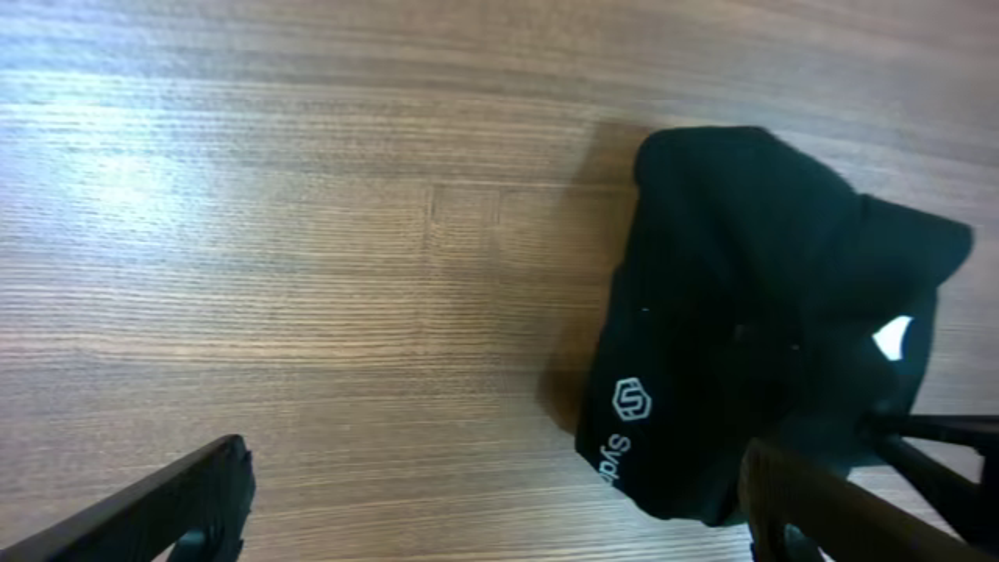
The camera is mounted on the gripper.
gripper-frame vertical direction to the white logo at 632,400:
Down
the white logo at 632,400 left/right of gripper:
Right
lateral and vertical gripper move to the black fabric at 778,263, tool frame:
5.5 inches to the right, 1.2 inches down
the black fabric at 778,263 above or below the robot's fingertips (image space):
Above
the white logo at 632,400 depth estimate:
10.8 inches
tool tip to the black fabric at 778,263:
8.5 inches
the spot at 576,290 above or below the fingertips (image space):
Above
